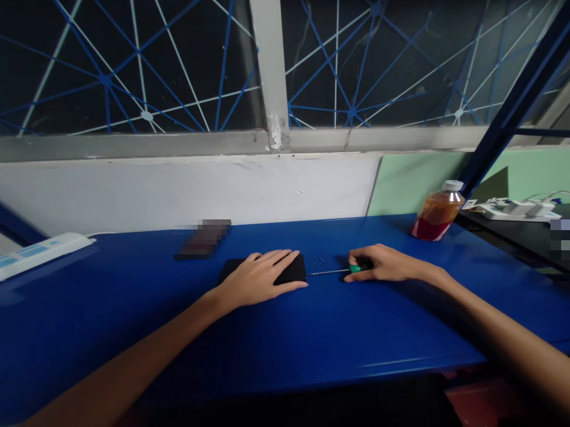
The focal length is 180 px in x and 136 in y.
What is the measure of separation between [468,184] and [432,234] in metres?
0.235

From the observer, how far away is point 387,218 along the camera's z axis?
516 millimetres

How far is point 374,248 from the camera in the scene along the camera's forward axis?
11.58 inches

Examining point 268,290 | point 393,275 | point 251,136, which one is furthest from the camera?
point 251,136

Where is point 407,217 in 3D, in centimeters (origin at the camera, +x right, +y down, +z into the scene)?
(37.5, 1.6, 52.2)

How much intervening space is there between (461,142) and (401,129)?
0.583 feet

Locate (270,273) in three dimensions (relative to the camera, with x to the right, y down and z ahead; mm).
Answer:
(-23, 131, 310)

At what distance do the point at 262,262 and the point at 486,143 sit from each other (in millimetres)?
587

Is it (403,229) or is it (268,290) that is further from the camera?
(403,229)

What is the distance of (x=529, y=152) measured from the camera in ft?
1.494

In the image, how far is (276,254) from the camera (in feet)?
1.189

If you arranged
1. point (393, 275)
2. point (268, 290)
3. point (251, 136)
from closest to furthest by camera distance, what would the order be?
point (393, 275) → point (268, 290) → point (251, 136)

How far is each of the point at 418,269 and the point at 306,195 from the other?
1.050 feet

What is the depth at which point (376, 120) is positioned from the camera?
0.461 meters

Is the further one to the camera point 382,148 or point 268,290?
point 382,148

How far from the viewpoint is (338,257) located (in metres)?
0.379

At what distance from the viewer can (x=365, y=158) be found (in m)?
0.423

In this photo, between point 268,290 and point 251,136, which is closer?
point 268,290

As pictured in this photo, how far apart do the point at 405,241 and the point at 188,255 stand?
54.0cm

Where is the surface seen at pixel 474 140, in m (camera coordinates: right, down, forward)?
(0.541, -0.276, 0.462)

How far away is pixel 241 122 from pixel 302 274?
1.514 feet

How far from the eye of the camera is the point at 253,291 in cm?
28.8

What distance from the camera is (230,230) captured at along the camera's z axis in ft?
1.772
